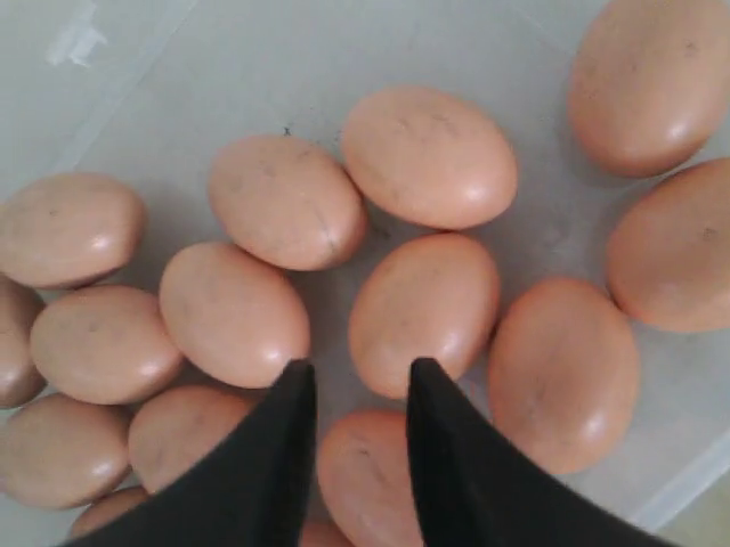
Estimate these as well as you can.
At which pixel can you see any eggs, and how far away, in m?
(427, 154), 0.163 m
Find the box floor. Give the pixel, then the depth in m.
(204, 68), 0.227 m
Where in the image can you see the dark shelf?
I can't find the dark shelf in this picture.
Is point (679, 344) farther from the camera than point (183, 88), or is it the other way around? Tell me briefly.
Point (183, 88) sits farther back.
